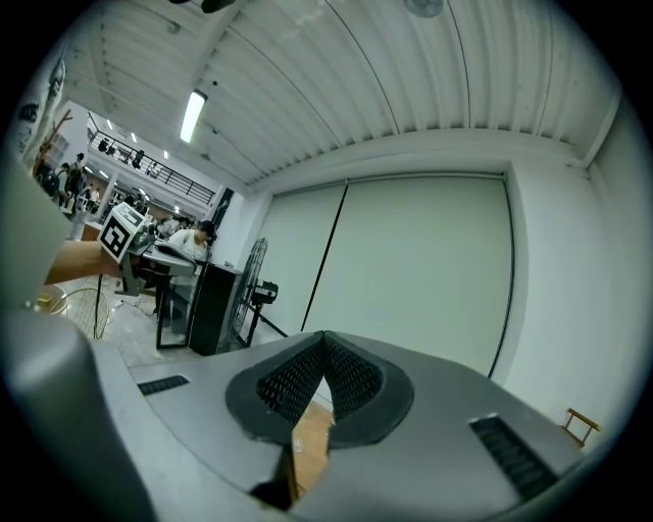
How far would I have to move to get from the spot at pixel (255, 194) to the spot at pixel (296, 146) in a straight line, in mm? 1624 millimeters
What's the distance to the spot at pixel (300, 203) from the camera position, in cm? 229.8 centimeters
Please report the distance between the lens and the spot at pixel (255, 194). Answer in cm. 303.2 centimeters
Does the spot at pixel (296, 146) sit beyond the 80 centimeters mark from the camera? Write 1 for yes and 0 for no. 1
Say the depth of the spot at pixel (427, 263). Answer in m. 1.132 meters
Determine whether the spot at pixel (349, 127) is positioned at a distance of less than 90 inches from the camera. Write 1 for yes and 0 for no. 1
